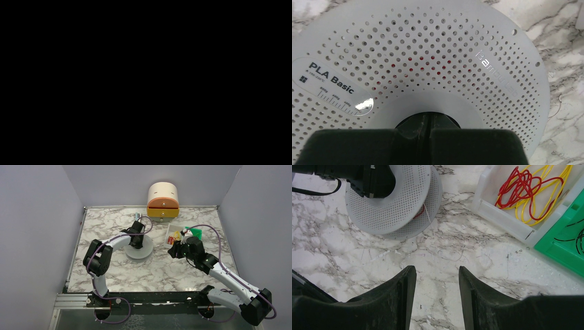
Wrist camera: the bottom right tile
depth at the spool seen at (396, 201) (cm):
29.4
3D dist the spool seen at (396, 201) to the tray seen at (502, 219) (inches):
7.4
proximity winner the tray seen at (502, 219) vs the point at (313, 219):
tray seen at (502, 219)
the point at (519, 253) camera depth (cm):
27.0
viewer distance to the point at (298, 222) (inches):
19.7
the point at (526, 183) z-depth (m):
0.260
